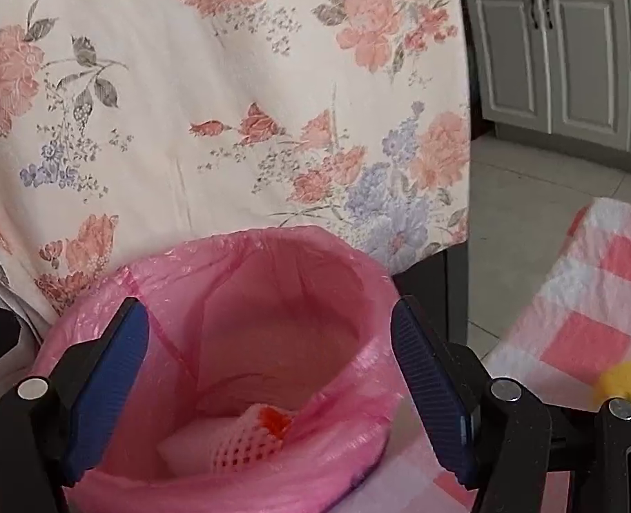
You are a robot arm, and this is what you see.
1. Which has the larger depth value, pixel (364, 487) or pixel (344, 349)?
Pixel (344, 349).
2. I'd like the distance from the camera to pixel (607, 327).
26.1 cm.
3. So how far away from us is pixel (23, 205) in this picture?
30.1 cm.
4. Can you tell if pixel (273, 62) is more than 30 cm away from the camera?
Yep.
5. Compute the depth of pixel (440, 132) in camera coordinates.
58.9 cm.
